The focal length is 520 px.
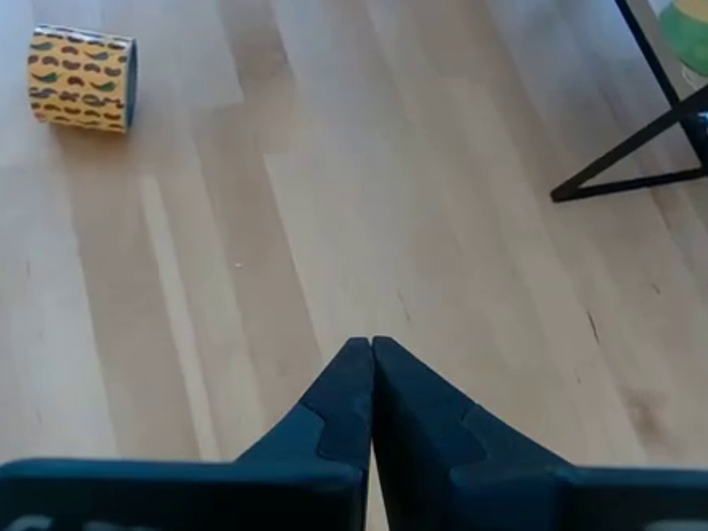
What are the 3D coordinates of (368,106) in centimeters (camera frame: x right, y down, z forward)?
(1.2, -13.8, 45.4)

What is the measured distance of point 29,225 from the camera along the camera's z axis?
32.8 centimetres

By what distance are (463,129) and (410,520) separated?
17.52 inches

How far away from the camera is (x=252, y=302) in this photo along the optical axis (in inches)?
14.23

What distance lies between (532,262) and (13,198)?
1.316 ft

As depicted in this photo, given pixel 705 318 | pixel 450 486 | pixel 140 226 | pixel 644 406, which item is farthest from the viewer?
pixel 705 318

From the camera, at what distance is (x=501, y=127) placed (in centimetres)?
49.7

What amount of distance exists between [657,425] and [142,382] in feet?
1.330

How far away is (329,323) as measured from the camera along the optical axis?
0.375 m

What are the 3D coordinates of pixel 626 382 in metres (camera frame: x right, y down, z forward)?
(0.226, 0.098, 0.446)

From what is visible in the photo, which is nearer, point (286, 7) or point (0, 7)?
point (0, 7)

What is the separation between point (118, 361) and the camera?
0.318m

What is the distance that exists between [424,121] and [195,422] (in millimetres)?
317

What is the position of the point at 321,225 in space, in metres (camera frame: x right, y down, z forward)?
(-0.025, -0.031, 0.400)

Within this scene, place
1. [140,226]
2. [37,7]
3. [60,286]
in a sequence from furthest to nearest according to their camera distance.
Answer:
[37,7], [140,226], [60,286]

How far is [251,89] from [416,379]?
1.267 ft

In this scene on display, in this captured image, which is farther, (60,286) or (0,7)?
(0,7)

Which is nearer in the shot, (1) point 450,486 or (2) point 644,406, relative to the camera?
(1) point 450,486

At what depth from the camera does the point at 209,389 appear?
1.090 feet

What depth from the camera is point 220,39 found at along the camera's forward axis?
428 mm

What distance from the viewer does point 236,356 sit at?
1.132 ft

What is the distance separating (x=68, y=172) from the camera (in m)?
0.348

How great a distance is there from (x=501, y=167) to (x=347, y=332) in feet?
0.721
